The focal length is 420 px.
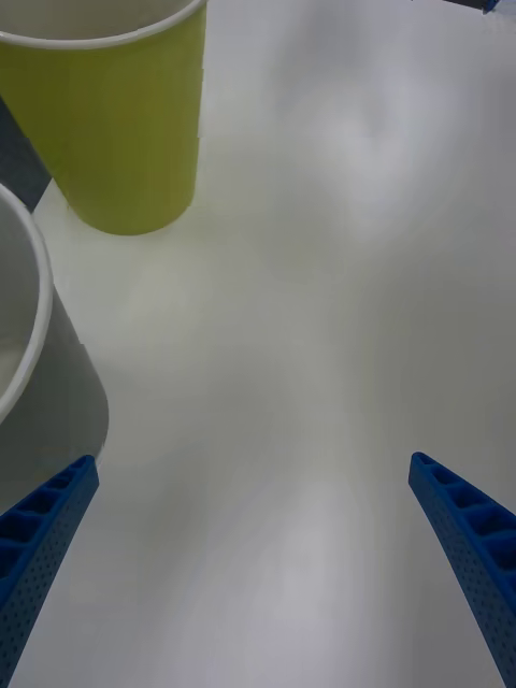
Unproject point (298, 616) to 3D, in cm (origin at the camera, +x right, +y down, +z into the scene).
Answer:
(3.5, 22.9, 35.5)

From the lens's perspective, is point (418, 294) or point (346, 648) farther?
point (418, 294)

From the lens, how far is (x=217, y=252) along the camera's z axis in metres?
0.495

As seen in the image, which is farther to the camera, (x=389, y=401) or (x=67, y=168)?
(x=389, y=401)

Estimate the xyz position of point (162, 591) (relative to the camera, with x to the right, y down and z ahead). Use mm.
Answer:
(-79, 208, 354)

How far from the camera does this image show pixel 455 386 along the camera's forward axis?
45.0cm

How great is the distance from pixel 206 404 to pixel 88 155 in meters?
0.251

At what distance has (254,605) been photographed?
35.6cm

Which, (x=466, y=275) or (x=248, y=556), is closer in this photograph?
(x=248, y=556)

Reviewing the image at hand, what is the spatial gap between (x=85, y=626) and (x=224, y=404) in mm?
217

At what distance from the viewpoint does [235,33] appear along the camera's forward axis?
0.661 meters

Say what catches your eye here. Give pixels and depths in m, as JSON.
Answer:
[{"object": "green bin", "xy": [119, 119], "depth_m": 0.337}]

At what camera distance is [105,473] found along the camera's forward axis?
0.388 meters

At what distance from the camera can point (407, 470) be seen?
411mm

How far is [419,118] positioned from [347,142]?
0.127 m

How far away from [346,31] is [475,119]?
26.0cm

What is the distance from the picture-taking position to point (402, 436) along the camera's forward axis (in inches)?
16.69

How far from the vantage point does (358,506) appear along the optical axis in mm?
394
